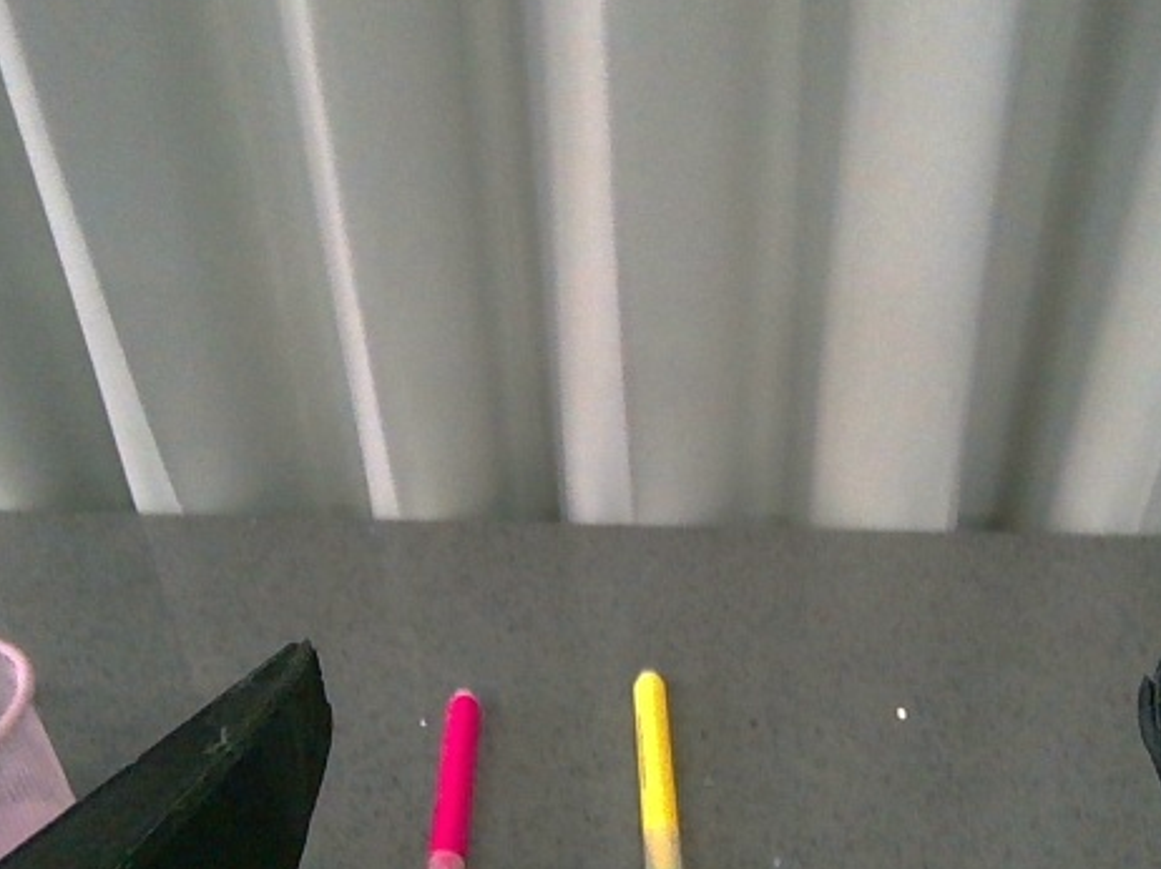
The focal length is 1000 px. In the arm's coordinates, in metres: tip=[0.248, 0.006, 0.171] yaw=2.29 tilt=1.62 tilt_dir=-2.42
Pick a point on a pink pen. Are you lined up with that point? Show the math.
Pink pen: pixel (463, 732)
Where the gripper would land if lowered straight down: below the picture
Offset right in the picture ≈ -0.100 m
Offset up in the picture ≈ 0.283 m
Picture right, in the arm's axes = (cos(yaw), sin(yaw)) = (cos(2.29), sin(2.29)) = (-0.659, 0.752)
Picture up, in the arm's axes = (-sin(yaw), cos(yaw)) = (-0.752, -0.659)
Move = offset right · picture right + offset up · picture up = -0.100 · (-0.659, 0.752) + 0.283 · (-0.752, -0.659) = (-0.147, -0.262) m
New position = tip + move = (0.248, 0.006) + (-0.147, -0.262) = (0.101, -0.256) m
Length of the move = √((-0.147)² + (-0.262)²) = 0.300 m
Lined up (within 0.02 m)? 0.300 ≥ 0.02, so no
